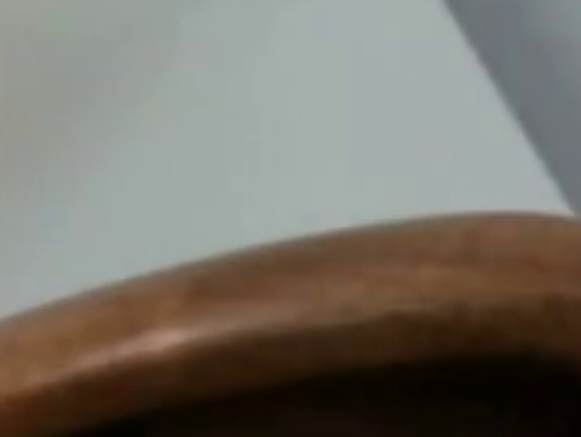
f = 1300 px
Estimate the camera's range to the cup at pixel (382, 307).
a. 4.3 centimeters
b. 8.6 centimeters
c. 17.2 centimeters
b. 8.6 centimeters
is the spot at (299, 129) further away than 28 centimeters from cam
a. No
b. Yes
b. Yes
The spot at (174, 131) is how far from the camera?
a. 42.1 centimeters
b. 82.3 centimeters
a. 42.1 centimeters
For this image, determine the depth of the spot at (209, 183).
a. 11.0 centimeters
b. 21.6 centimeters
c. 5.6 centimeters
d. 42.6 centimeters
d. 42.6 centimeters
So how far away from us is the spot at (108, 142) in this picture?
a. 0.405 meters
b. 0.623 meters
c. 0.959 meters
a. 0.405 meters
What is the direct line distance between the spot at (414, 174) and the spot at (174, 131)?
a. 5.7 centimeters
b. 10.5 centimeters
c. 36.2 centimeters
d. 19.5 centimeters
b. 10.5 centimeters
